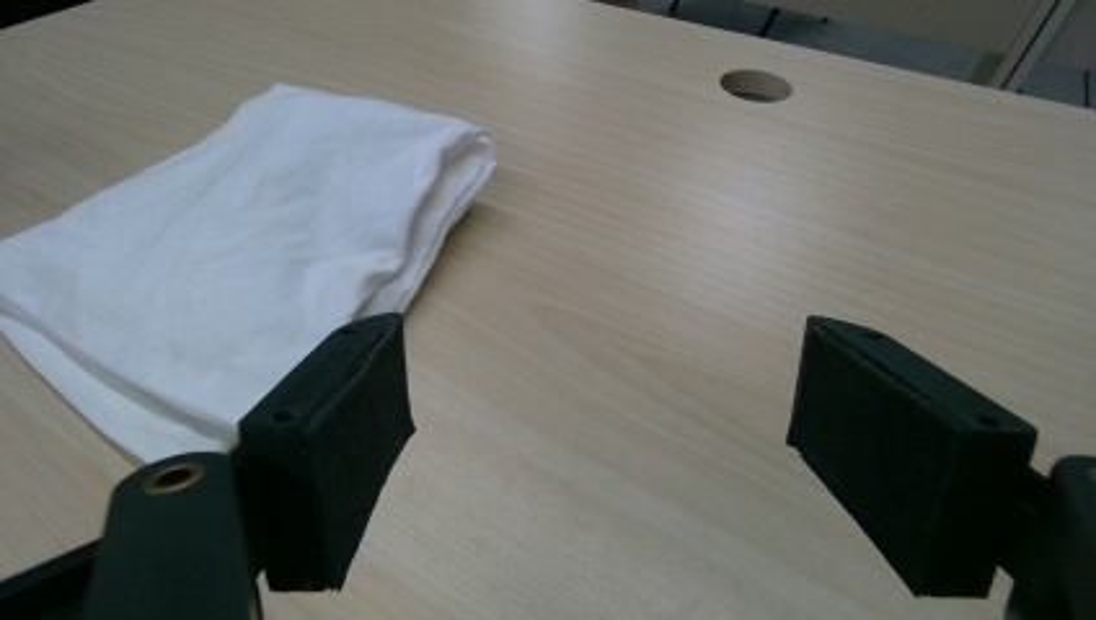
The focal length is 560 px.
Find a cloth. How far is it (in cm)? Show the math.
Location: (221, 246)
Edge pixels: (48, 381), (487, 132)
Size in pixels = √((487 - 48)² + (381 - 132)²) = 505 px
True size ≈ 20.9 cm
Depth = focal length × true size / size in pixels = 560 × 20.9 / 505 = 23.2 cm
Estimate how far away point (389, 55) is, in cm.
42.3
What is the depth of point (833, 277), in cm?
26.3
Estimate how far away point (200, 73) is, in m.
0.401
